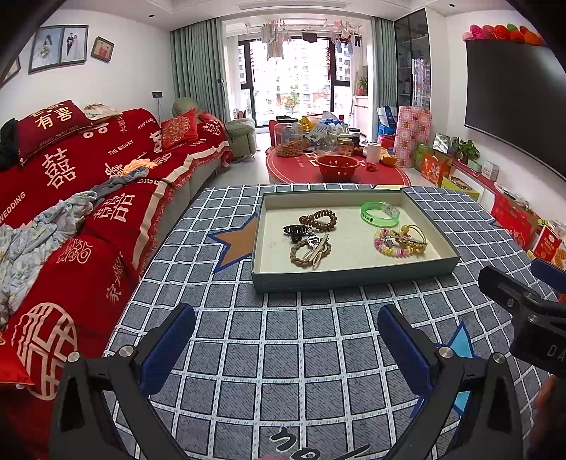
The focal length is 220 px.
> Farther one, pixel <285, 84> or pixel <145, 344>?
Pixel <285, 84>
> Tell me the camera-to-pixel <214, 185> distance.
1.99 m
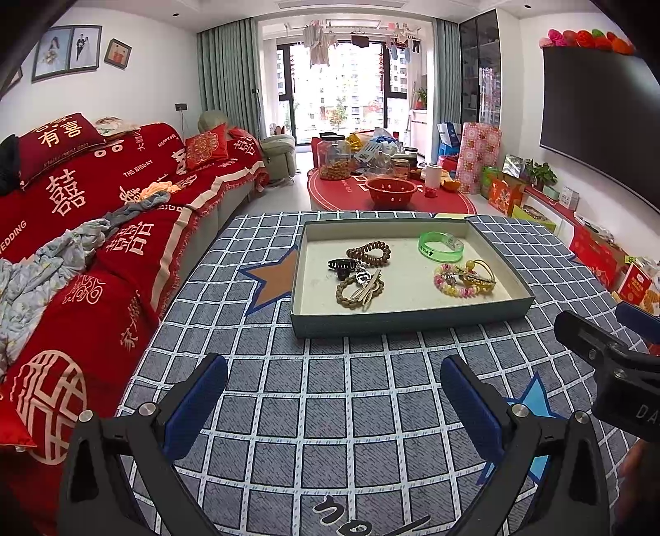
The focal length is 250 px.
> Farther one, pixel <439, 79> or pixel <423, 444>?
Pixel <439, 79>
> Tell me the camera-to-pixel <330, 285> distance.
0.32 m
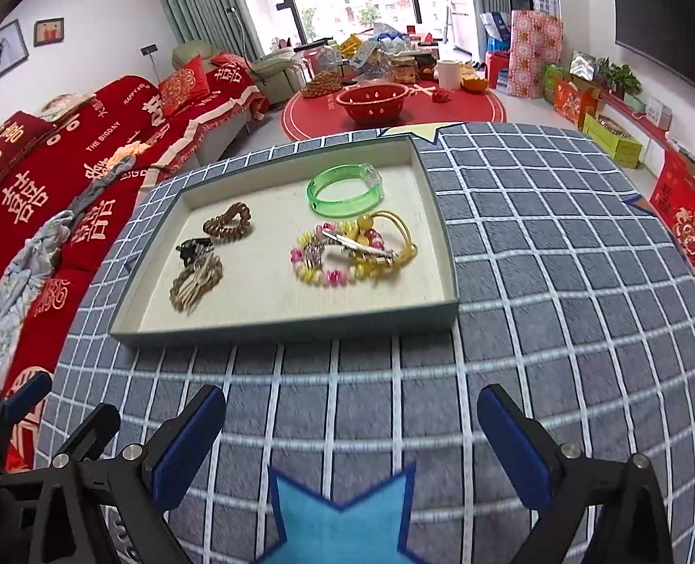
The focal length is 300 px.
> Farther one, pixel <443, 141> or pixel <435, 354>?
Pixel <443, 141>
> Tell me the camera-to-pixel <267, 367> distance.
0.19 m
